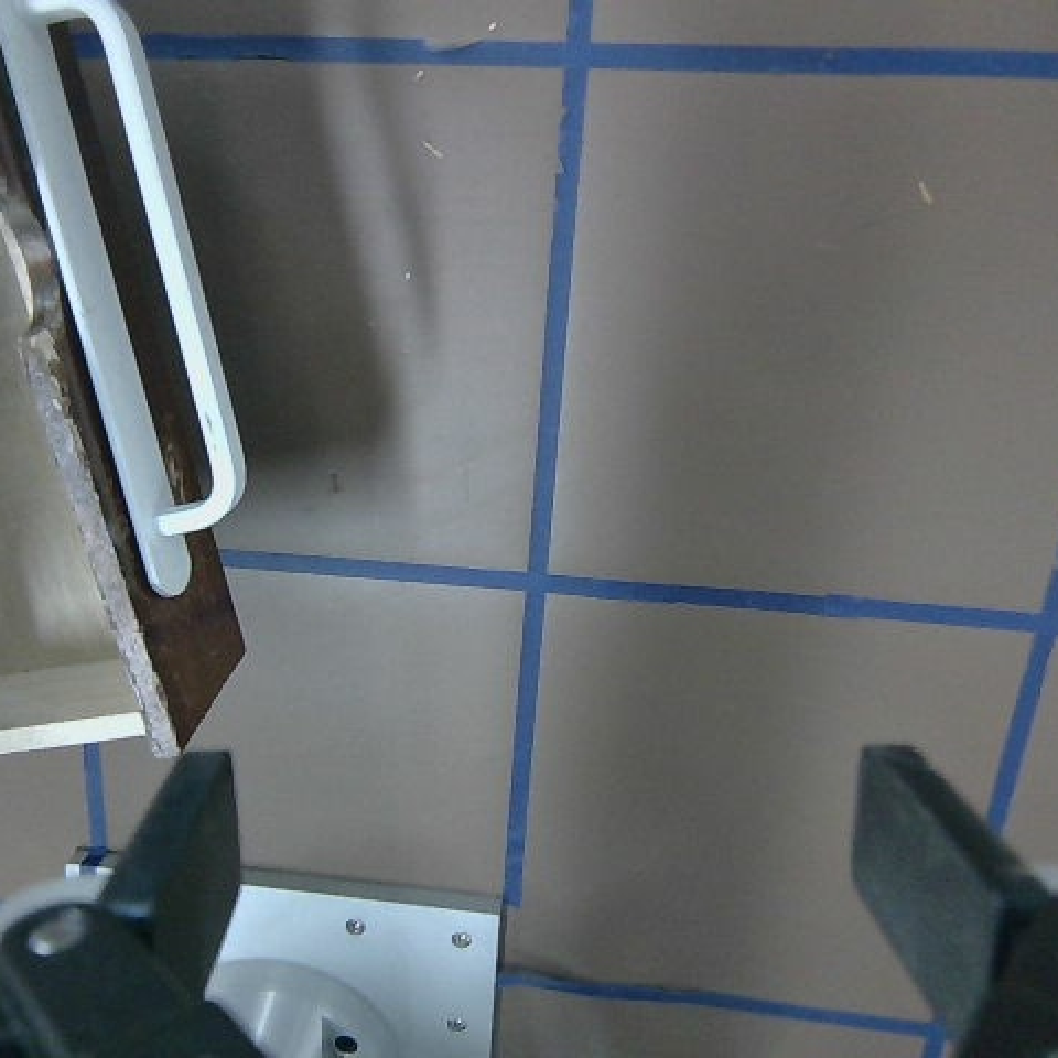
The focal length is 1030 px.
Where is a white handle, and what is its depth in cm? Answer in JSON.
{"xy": [131, 78], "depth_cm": 29.5}
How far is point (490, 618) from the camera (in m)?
0.512
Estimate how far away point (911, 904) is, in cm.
12.7
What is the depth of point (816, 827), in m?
0.529
